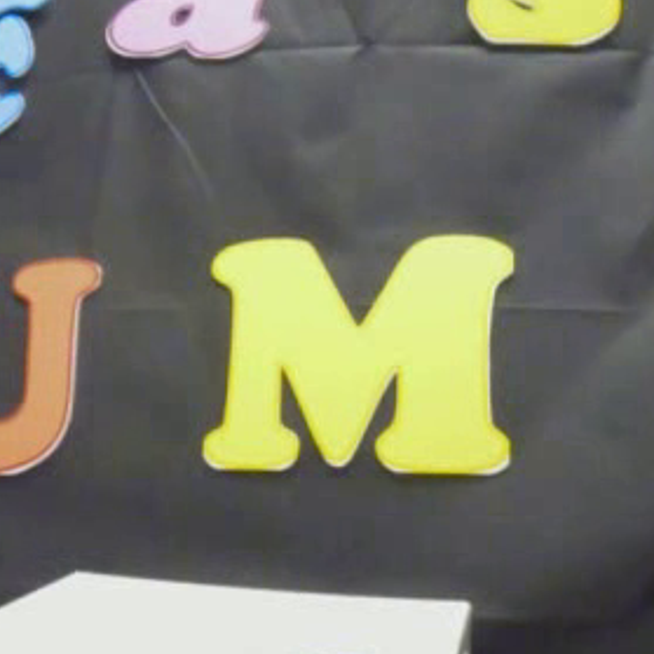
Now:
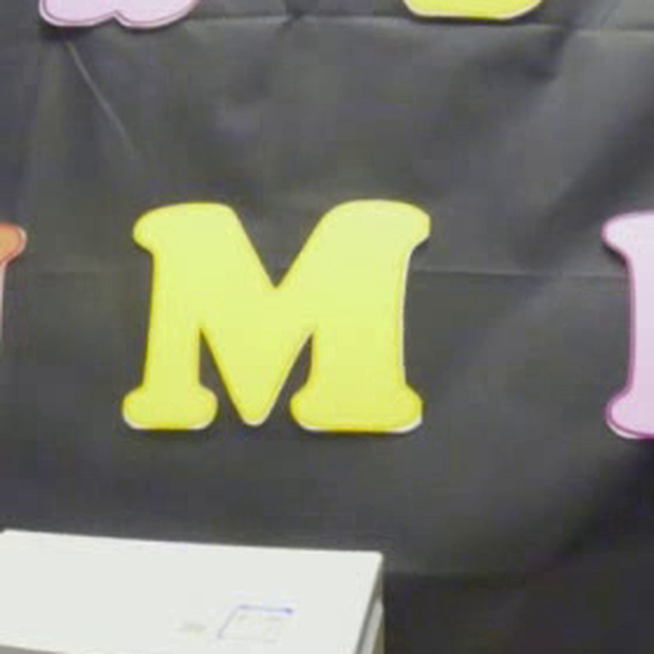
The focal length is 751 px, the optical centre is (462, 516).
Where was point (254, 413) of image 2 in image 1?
[338, 454]
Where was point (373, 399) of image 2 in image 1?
[461, 440]
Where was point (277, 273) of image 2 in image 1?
[360, 309]
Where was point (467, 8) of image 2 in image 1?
[541, 35]
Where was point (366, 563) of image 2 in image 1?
[455, 614]
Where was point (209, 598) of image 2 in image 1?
[288, 646]
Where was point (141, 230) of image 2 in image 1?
[219, 266]
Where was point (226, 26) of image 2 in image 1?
[297, 57]
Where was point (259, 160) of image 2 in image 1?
[337, 194]
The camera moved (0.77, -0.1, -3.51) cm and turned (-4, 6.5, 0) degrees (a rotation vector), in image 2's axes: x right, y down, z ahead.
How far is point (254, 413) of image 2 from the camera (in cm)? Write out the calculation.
Same point in image 1: (338, 454)
Lens distortion: too large to triangulate
Depth by eye ≈ 85.6 cm
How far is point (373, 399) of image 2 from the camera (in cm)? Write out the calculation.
Same point in image 1: (461, 440)
Lens distortion: too large to triangulate
Depth by eye ≈ 85.8 cm
